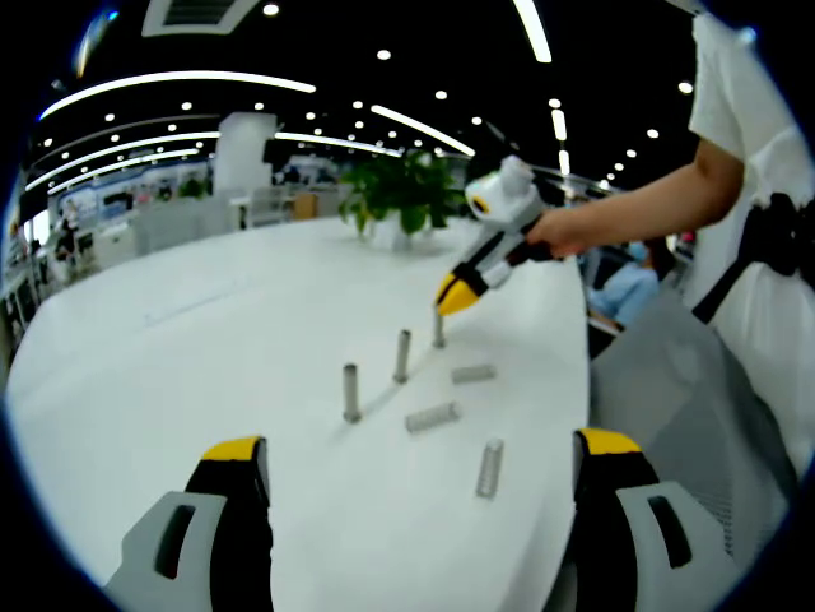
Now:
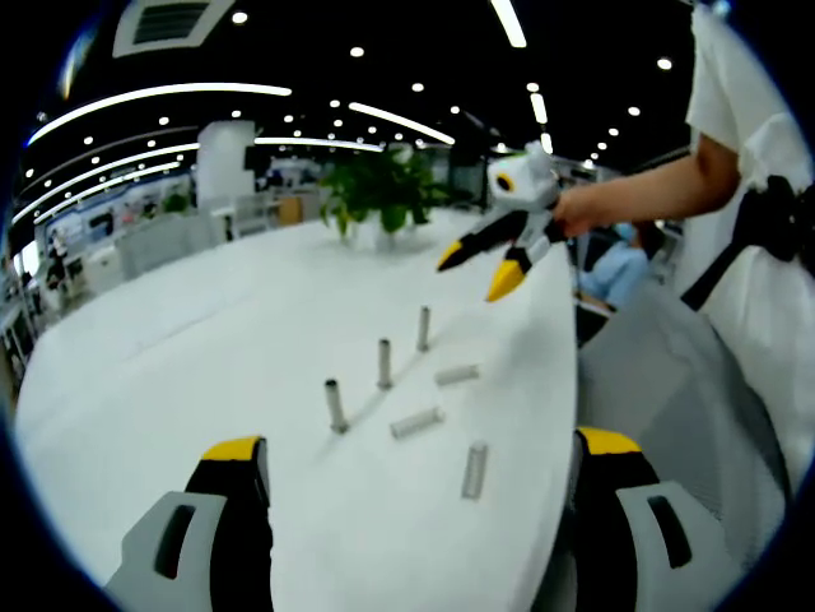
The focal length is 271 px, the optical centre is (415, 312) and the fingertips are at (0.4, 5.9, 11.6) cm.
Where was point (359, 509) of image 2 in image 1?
[369, 501]
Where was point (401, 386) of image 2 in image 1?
[416, 381]
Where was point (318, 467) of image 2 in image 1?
[329, 455]
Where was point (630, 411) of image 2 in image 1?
[641, 418]
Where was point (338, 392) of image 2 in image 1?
[356, 377]
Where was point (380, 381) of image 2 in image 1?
[396, 374]
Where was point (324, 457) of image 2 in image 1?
[335, 445]
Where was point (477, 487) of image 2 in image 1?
[492, 485]
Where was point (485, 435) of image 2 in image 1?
[501, 434]
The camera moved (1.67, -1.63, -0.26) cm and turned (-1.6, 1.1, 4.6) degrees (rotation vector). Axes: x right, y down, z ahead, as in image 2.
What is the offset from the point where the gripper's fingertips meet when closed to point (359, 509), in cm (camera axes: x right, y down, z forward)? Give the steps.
Match in image 1: (369, 501)
Lens distortion: too large to triangulate
Depth by eye ≈ 16.0 cm
Right of the camera ≈ -4.2 cm
Down from the camera ≈ 14.6 cm
From the fingertips = (right, down, depth) - fingertips = (-4.2, 14.6, 16.0) - (0.4, 5.9, 11.6) = (-4.6, 8.7, 4.4) cm
Is that point where the fingertips would close? no
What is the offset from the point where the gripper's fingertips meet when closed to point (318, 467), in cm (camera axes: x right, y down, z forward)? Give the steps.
Match in image 1: (329, 455)
Lens distortion: too large to triangulate
Depth by eye ≈ 18.9 cm
Right of the camera ≈ -8.1 cm
Down from the camera ≈ 12.9 cm
From the fingertips = (right, down, depth) - fingertips = (-8.1, 12.9, 18.9) - (0.4, 5.9, 11.6) = (-8.5, 7.0, 7.3) cm
Is that point where the fingertips would close? no
